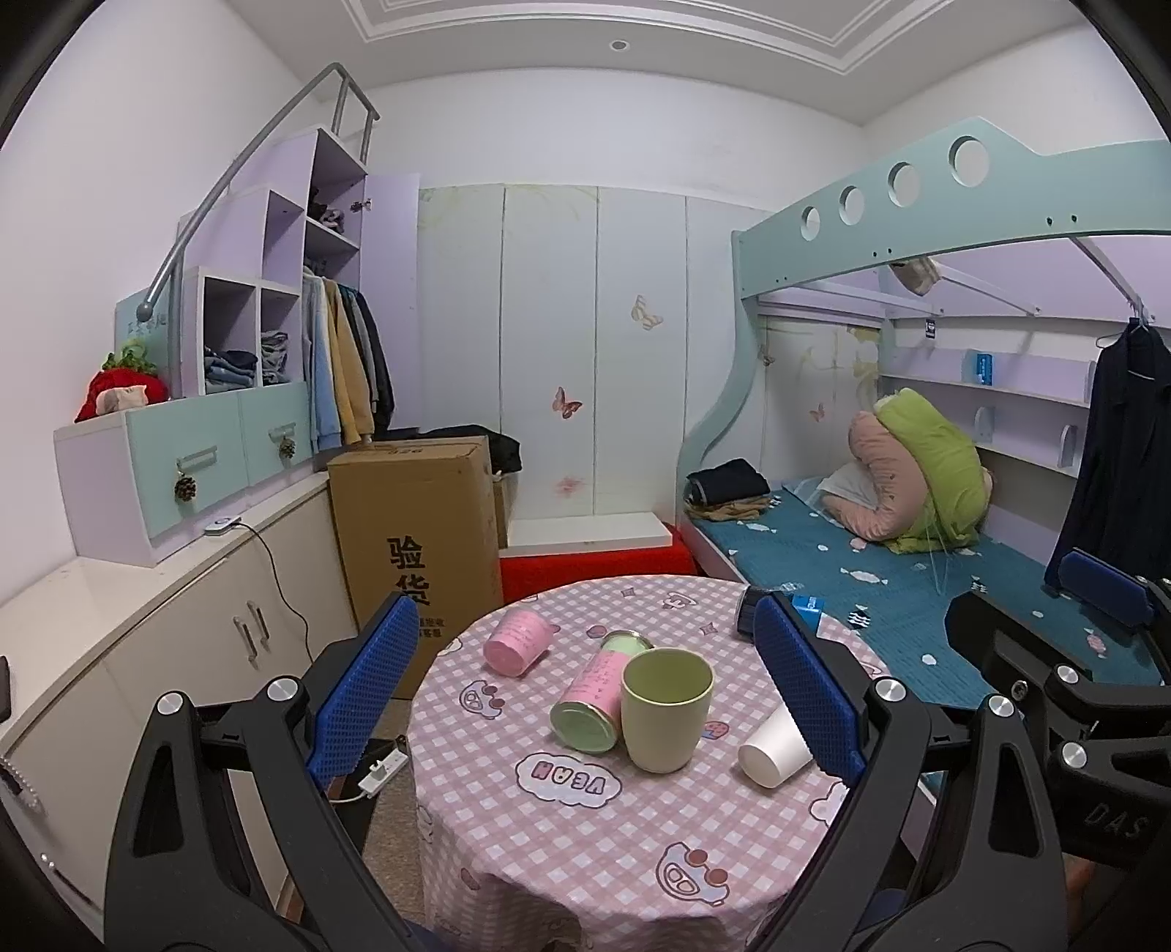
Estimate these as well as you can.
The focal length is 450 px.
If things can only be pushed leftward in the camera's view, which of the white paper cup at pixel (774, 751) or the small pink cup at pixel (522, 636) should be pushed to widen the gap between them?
The small pink cup
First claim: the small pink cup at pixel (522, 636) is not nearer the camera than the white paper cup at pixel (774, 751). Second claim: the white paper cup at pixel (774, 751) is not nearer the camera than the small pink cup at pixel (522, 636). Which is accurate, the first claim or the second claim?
The first claim
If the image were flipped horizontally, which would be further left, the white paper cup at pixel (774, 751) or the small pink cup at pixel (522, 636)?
The white paper cup
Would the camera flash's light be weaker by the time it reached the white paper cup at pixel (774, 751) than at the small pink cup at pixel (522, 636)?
No
